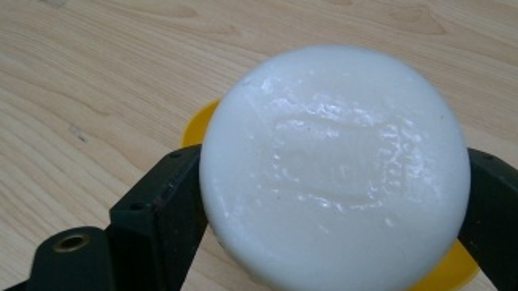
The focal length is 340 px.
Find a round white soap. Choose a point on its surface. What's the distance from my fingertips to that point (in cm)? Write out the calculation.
Where the fingertips would meet: at (325, 174), depth ≈ 11.2 cm
Round white soap: at (337, 170), depth ≈ 7.4 cm
Forward = object depth − fingertip depth = 7.4 − 11.2 = -3.8 cm
Right of the fingertips ≈ 0.0 cm
Down from the fingertips ≈ -0.3 cm
Straight-line distance = √(forward² + right² + down²) = √((-3.8)² + 0.0² + (-0.3)²) = 3.8 cm
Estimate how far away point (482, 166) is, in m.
0.083
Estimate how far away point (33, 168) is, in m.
0.210
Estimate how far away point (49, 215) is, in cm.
19.7
